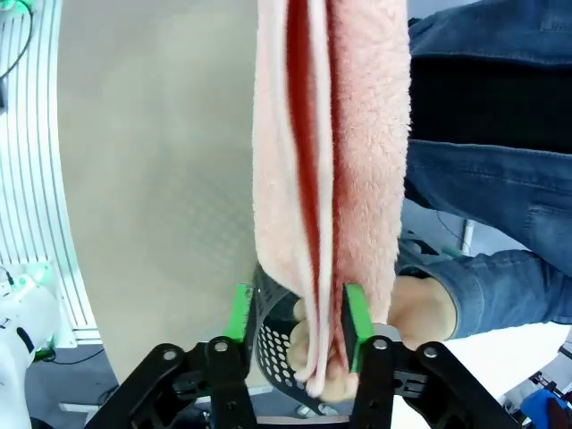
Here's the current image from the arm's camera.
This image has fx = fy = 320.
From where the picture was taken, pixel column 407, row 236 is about 168 centimetres away.
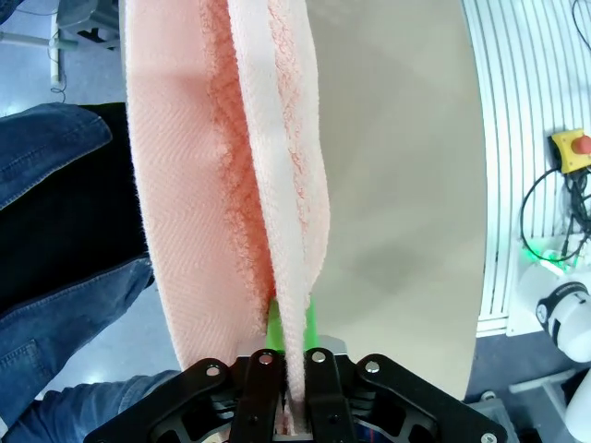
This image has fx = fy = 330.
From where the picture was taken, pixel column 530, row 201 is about 59 centimetres away.
